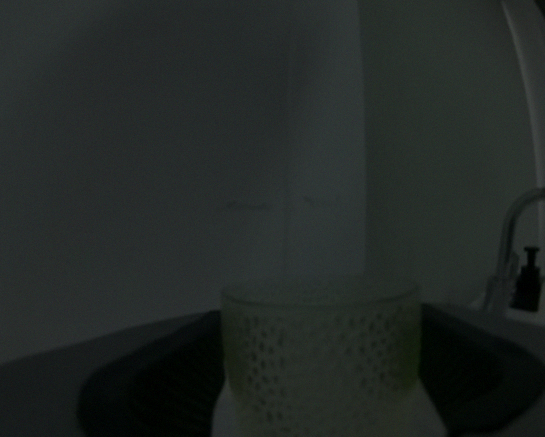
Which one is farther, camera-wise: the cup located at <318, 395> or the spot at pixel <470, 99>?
The spot at pixel <470, 99>.

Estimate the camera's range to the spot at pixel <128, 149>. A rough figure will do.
21 centimetres.

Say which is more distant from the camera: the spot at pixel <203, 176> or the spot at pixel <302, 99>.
The spot at pixel <302, 99>.

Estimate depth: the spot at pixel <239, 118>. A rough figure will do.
24 centimetres.

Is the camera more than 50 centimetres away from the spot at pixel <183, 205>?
No.

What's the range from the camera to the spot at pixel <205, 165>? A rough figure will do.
23 centimetres.

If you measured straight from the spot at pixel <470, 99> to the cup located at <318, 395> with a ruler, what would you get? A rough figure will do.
105 centimetres.

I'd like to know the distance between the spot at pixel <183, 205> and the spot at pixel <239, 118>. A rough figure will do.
10 centimetres.

